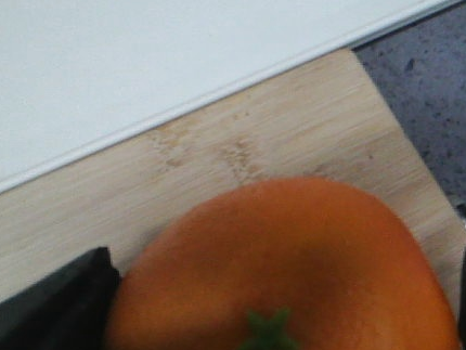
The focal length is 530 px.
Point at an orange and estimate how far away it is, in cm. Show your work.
Location: (306, 261)
Edges: (109, 318), (453, 318)
Size in pixels = 453 - 109 = 344 px
Real size ≈ 6.5 cm
Distance from the camera = focal length × real size / size in pixels = 530 × 6.5 / 344 = 10.0 cm
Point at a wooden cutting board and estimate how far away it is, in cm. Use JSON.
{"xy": [318, 118], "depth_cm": 16.8}
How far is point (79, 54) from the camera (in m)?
0.19
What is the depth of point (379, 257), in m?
0.10
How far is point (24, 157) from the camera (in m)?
0.17
